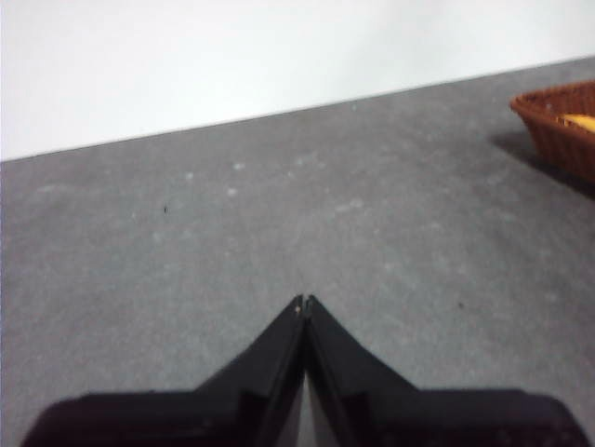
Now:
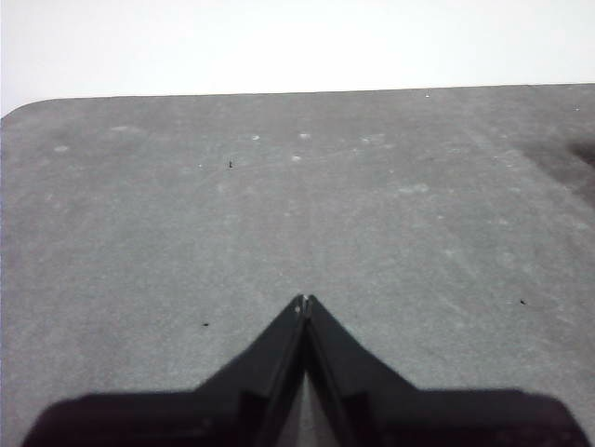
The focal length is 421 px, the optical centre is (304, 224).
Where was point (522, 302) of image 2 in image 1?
[460, 305]
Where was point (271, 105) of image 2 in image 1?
[202, 139]
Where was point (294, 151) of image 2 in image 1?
[229, 184]
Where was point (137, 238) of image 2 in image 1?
[72, 308]
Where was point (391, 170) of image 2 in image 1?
[327, 190]
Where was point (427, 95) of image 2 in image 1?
[354, 106]
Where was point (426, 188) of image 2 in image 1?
[361, 203]
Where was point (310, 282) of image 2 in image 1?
[255, 323]
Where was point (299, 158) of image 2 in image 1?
[235, 191]
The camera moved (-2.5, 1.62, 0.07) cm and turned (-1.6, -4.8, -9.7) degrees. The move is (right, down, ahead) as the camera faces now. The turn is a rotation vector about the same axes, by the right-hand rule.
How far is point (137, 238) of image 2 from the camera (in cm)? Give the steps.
Match in image 1: (72, 308)
Lens distortion: small
Corrected for the turn = (72, 308) rotated by (1.6, 4.8, 9.7) degrees = (108, 257)
Disparity in x = 108 - 137 = -29 px
Pixels from centre = 108 - 304 = -196 px
Depth = (focal length * move right - pixels from centre * move ahead) / disparity = (421 * (-2.5) - (-196) * 0.07) / (-29) = (-1052.5 - (-13.72)) / (-29) = -1038.78 / (-29) = 35.8 cm
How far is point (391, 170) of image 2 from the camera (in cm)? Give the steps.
Match in image 1: (327, 190)
Lens distortion: small
Corrected for the turn = (327, 190) rotated by (1.6, 4.8, 9.7) degrees = (369, 185)
Disparity in x = 369 - 391 = -22 px
Pixels from centre = 369 - 304 = 65 px
Depth = (focal length * move right - pixels from centre * move ahead) / disparity = (421 * (-2.5) - 65 * 0.07) / (-22) = (-1052.5 - 4.55) / (-22) = -1057.05 / (-22) = 48.0 cm
